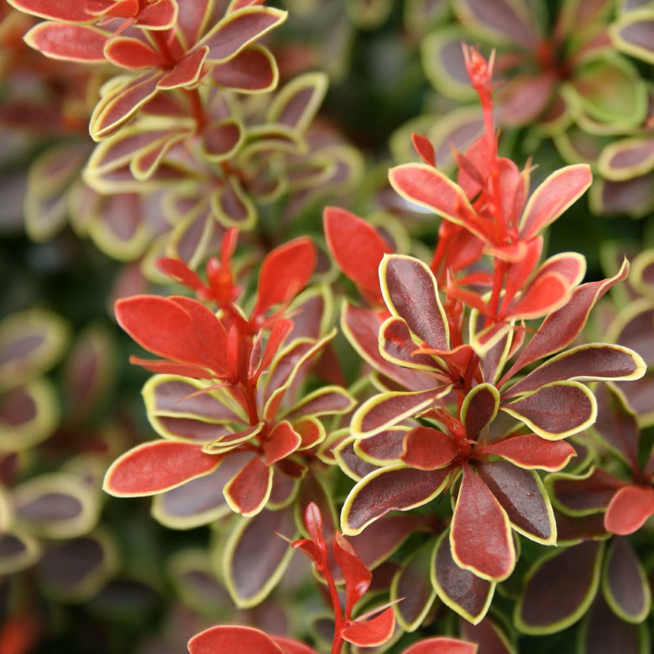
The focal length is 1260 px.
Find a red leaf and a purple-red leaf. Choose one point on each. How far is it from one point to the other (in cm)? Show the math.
Red leaf: pixel (565, 322), depth ≈ 22.2 cm
Purple-red leaf: pixel (481, 530), depth ≈ 21.2 cm
Gap across the image ≈ 3.8 cm
Depth gap = 22.2 − 21.2 = 1.0 cm
Total distance = √(gap across the image² + depth gap²) = √(3.8² + 1.0²) = 3.9 cm
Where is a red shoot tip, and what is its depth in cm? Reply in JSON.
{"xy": [479, 70], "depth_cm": 21.3}
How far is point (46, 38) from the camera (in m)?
0.245
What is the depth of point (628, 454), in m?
0.244
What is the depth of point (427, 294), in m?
0.220
